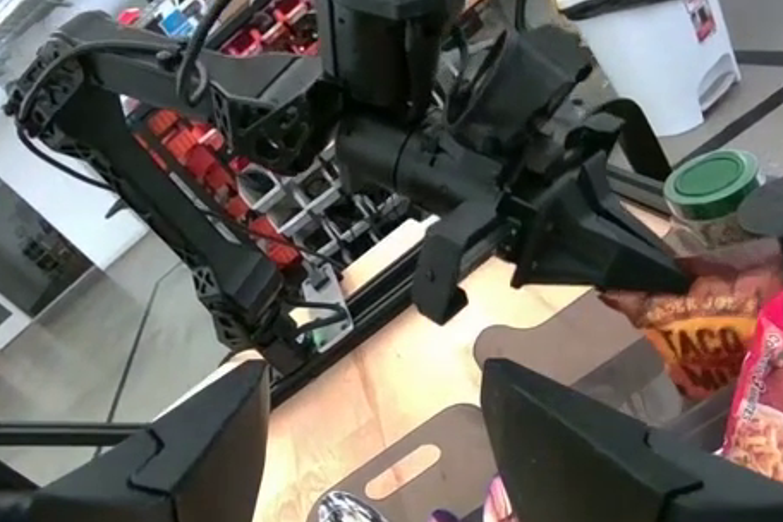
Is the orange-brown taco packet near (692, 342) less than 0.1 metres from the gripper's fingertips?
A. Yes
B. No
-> B
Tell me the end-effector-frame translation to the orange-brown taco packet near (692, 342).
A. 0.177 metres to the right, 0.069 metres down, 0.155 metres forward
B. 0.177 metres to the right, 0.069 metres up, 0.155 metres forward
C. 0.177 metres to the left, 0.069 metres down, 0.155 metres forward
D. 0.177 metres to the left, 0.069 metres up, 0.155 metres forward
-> A
